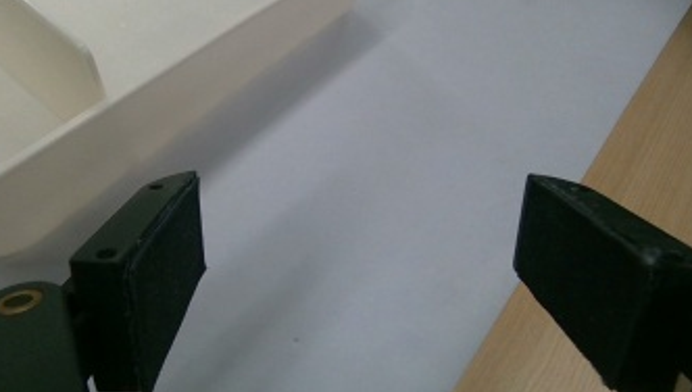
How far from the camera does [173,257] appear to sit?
0.082 metres

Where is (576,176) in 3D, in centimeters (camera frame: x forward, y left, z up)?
(23.1, -11.3, 1.0)

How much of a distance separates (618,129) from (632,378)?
0.262 metres

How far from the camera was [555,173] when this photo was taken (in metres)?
0.228

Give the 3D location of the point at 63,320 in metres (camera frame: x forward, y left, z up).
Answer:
(0.060, 0.040, -0.017)

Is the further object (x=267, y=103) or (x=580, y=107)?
(x=580, y=107)

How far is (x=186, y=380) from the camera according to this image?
0.141 meters

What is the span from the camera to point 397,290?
0.175 meters

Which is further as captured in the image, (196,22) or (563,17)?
(563,17)

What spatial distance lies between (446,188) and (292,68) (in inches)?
3.63

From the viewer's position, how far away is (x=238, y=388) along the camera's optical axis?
14.4 cm

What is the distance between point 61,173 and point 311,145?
10.0 centimetres

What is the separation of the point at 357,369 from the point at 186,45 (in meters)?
0.158

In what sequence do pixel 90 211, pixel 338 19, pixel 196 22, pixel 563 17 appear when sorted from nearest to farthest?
pixel 90 211, pixel 196 22, pixel 338 19, pixel 563 17

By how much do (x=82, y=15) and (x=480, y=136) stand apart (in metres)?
0.195

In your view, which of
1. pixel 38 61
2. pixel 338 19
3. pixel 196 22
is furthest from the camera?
pixel 338 19

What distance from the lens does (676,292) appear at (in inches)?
2.80

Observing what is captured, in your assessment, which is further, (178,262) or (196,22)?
(196,22)

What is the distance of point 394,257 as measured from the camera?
0.597 ft

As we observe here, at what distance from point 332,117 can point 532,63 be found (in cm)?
13.3

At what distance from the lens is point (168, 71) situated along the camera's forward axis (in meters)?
0.133

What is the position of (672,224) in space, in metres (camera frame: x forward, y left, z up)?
(0.270, -0.185, -0.016)

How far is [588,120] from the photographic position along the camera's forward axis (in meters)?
0.255
